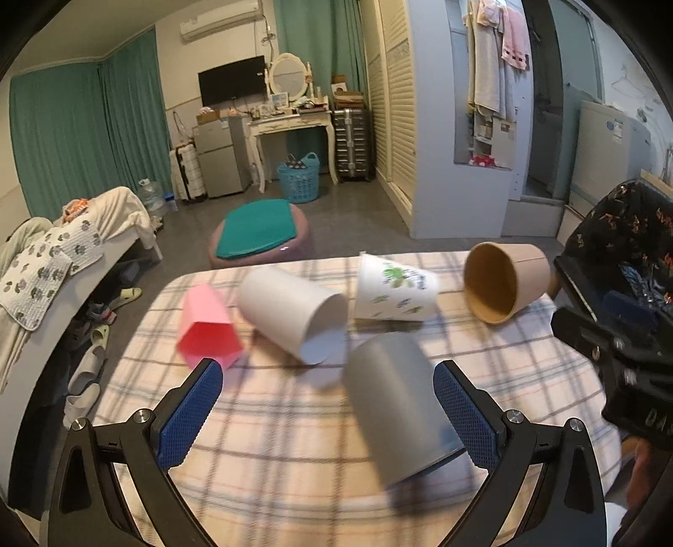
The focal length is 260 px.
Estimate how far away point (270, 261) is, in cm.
52.1
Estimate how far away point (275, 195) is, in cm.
218.3
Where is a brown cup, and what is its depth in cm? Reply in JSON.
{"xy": [508, 276], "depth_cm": 28.5}
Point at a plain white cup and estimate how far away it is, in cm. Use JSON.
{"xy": [302, 316], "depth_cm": 20.9}
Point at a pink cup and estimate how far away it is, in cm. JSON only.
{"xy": [206, 333], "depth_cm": 22.1}
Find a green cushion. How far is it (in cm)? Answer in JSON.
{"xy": [258, 227], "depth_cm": 60.9}
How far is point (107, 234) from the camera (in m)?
1.006
